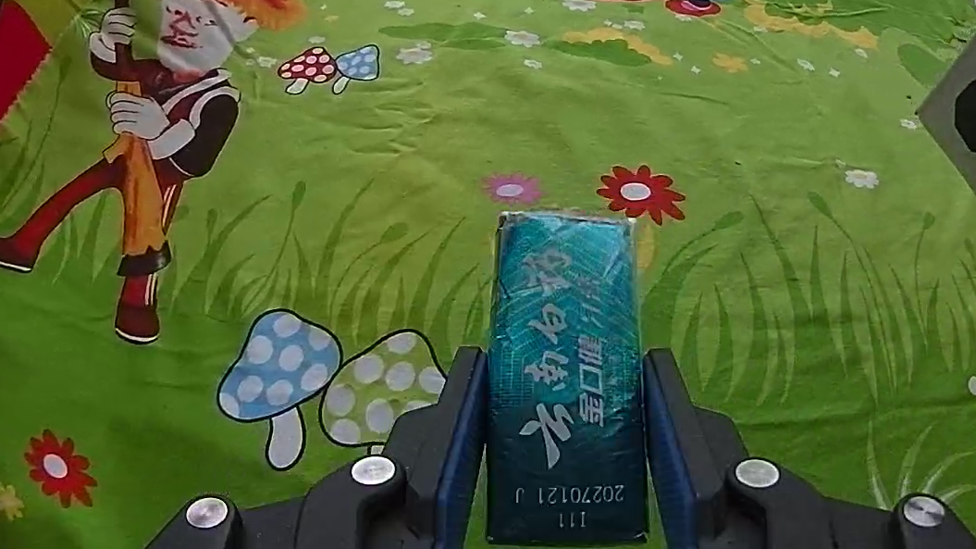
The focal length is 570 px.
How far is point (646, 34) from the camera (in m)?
0.337
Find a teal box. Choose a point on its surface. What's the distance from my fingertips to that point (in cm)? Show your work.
Where the fingertips would meet: at (559, 361), depth: about 13.1 cm
Teal box: at (568, 465), depth: about 10.1 cm
Forward = object depth - fingertip depth = 10.1 - 13.1 = -3.0 cm
Right of the fingertips: about 0.2 cm
Down from the fingertips: about 1.3 cm
Total distance = sqrt(forward^2 + right^2 + down^2) = sqrt((-3.0)^2 + 0.2^2 + 1.3^2) = 3.3 cm
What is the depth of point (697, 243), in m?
0.247
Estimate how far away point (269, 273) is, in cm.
22.2
